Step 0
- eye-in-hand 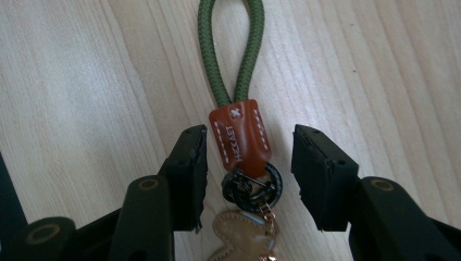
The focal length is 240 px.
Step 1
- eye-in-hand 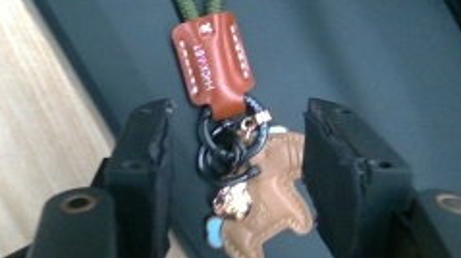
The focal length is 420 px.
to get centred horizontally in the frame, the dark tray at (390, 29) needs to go left.
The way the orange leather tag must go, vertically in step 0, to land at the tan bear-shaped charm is down.
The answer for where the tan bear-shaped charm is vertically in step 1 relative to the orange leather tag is down.
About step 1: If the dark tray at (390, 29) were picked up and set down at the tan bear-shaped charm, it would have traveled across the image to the left.
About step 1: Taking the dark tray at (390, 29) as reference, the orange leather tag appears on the left side in the photo.
